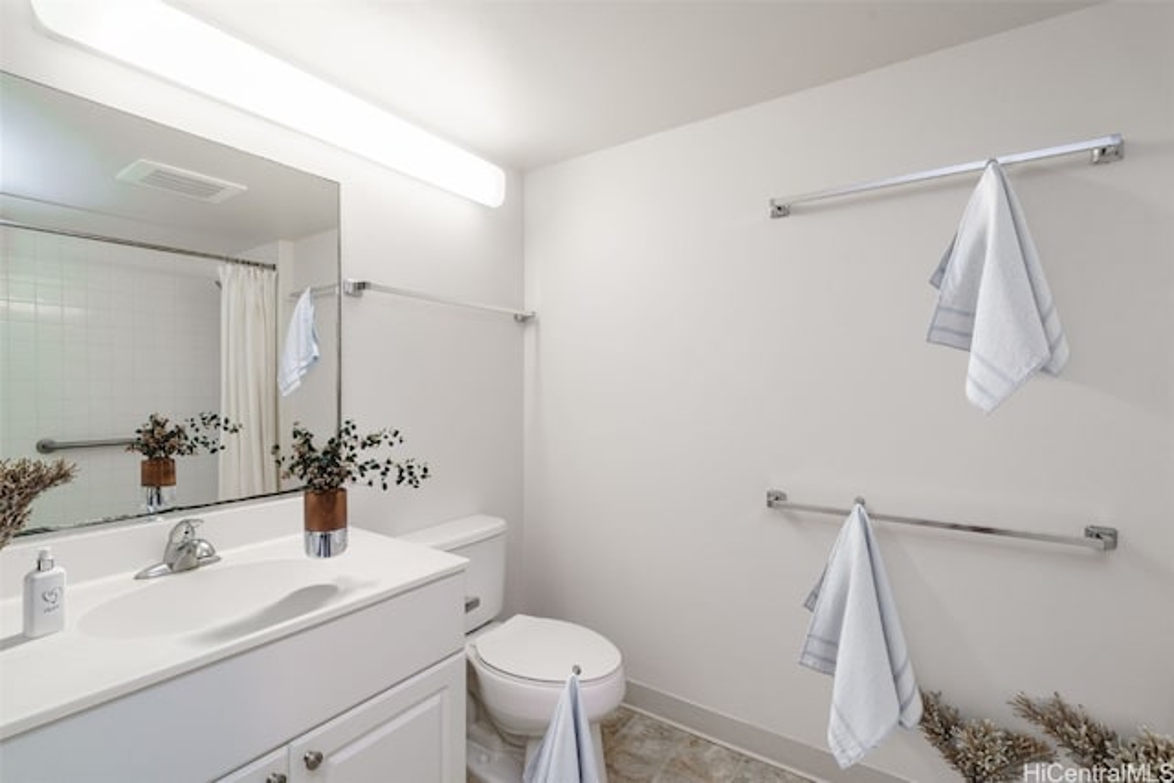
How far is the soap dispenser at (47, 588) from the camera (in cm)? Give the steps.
Edge pixels: (45, 548), (43, 636)
Real span ~ 15.4 cm
Span in pixels = sqrt((45 - 43)**2 + (636 - 548)**2) = 88 px
Focal length ~ 530 px
Depth = focal length * real span / span in pixels = 530 * 15.4 / 88 = 92.8 cm
